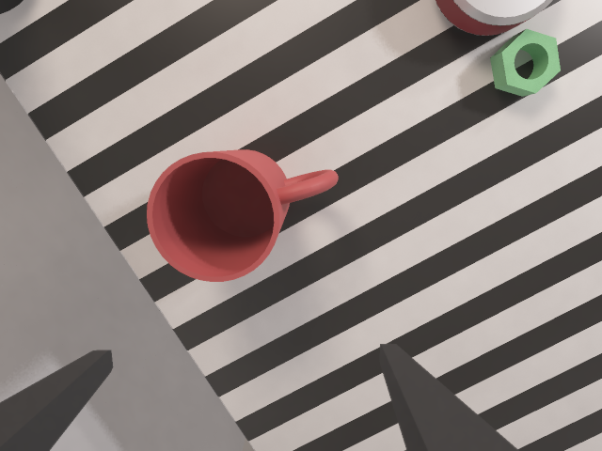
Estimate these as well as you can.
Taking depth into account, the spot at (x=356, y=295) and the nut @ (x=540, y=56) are 22.6 centimeters apart.
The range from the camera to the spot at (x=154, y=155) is 32.9 centimeters.
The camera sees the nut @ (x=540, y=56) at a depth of 29.6 centimeters.
